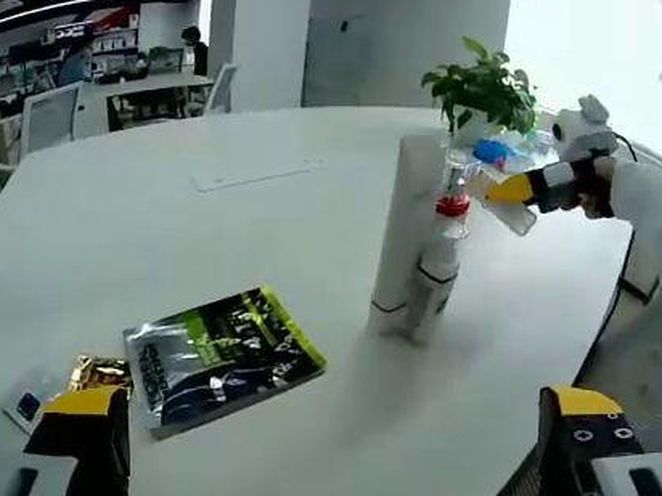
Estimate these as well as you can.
Q1. From this vantage point, how far off is the green-black foil packet located at <220, 357>?
A1. 0.274 metres

Q2. How far does the gold wrapper located at <100, 373> lie from the point of view of this shot?
A2. 0.234 metres

Q3. How much further from the lens than the white table located at <217, 223> is the potted plant located at <482, 95>?
A3. 0.438 metres

Q4. What depth does the camera see the spot at pixel <140, 207> at?
A4. 0.485 metres

